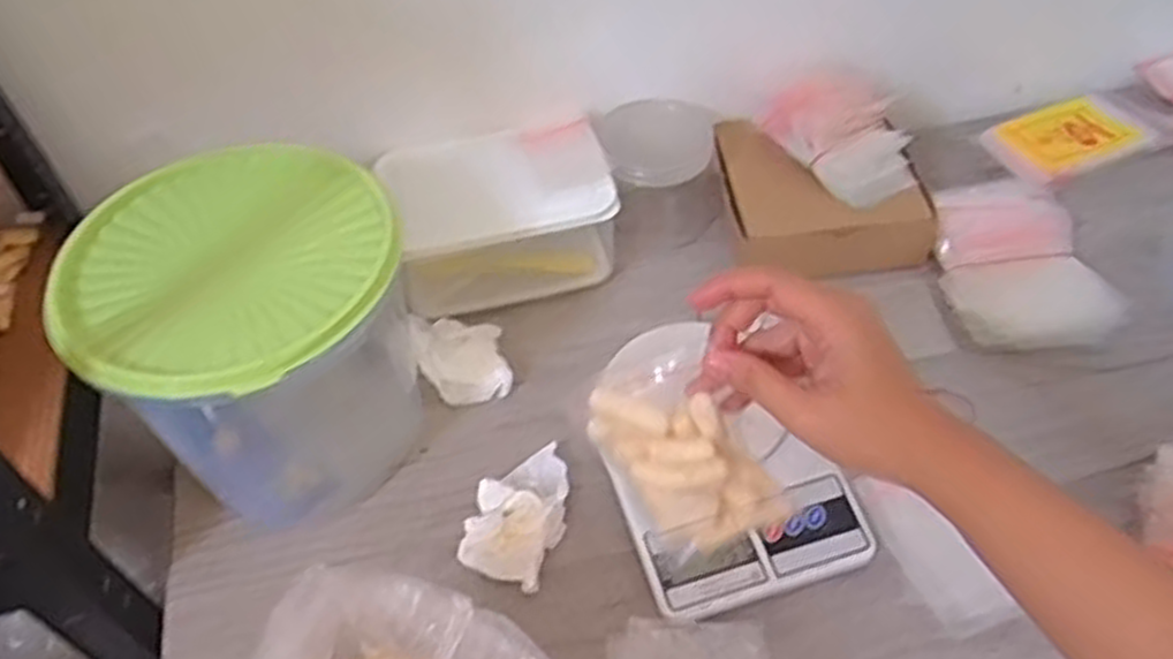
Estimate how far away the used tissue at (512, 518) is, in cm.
62.4
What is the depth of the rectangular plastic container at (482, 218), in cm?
74.2
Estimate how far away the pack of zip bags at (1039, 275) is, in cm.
72.3
